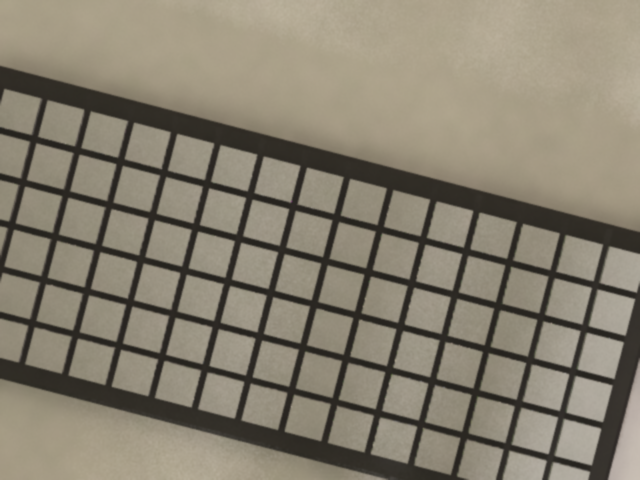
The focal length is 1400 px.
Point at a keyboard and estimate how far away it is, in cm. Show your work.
Pixel: (306, 295)
Edges: (259, 445), (335, 153)
Span in pixels = √((335 − 259)² + (445 − 153)²) = 302 px
True span ≈ 12.9 cm
Distance from the camera = focal length × true span / span in pixels = 1400 × 12.9 / 302 = 59.8 cm
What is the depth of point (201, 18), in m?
0.611
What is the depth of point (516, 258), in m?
0.594
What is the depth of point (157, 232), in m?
0.594
